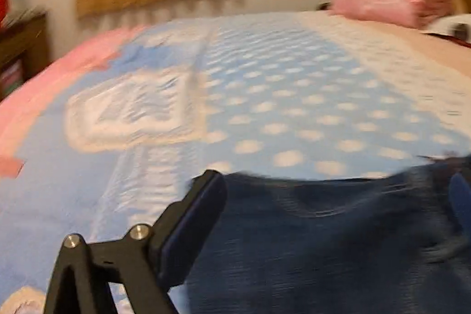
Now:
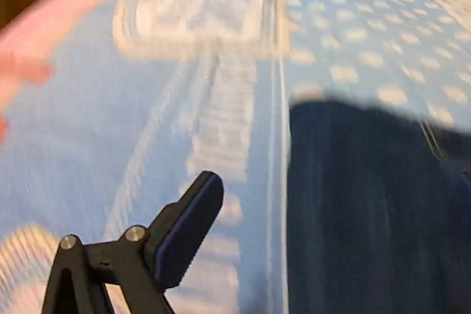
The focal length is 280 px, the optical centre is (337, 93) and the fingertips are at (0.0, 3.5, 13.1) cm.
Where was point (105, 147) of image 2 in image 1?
[69, 227]
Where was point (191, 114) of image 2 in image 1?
[130, 195]
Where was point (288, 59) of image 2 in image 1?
[205, 139]
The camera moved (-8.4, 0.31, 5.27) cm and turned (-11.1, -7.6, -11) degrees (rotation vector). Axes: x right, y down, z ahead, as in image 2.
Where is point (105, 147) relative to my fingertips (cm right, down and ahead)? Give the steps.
Same point in image 1: (69, 227)
Lens distortion: too large to triangulate
Depth by eye ≈ 18.2 cm
Right of the camera ≈ -20.7 cm
Down from the camera ≈ 4.8 cm
Offset = (right, down, depth) - fingertips = (-20.7, 4.8, 18.2) - (0.0, 3.5, 13.1) = (-20.7, 1.3, 5.1) cm
Between the fingers? no
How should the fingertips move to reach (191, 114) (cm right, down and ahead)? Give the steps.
Same point in image 1: (130, 195)
Lens distortion: too large to triangulate
Depth by eye ≈ 24.0 cm
Right of the camera ≈ -13.9 cm
Down from the camera ≈ 2.0 cm
Offset = (right, down, depth) - fingertips = (-13.9, 2.0, 24.0) - (0.0, 3.5, 13.1) = (-13.9, -1.5, 10.9) cm
Between the fingers? no
